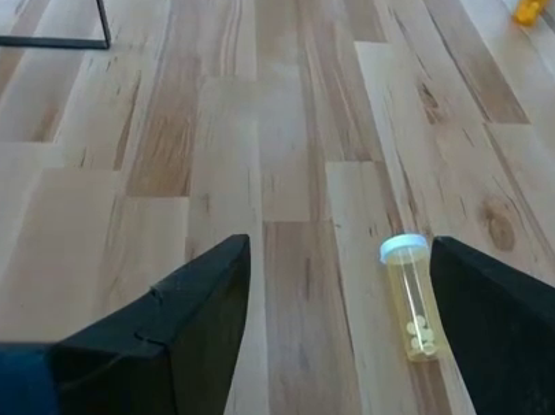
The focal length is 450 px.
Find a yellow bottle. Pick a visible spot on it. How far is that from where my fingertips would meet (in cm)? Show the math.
Where the fingertips would meet: at (349, 258), depth ≈ 11.0 cm
Yellow bottle: at (413, 295), depth ≈ 24.9 cm
Ahead = object depth - fingertip depth = 24.9 - 11.0 = 13.9 cm
Right of the fingertips ≈ 4.8 cm
Down from the fingertips ≈ 4.5 cm
Total distance = √(ahead² + right² + down²) = √(13.9² + 4.8² + 4.5²) = 15.4 cm
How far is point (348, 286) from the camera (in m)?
0.25
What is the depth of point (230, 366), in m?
0.09
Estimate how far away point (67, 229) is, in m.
0.25
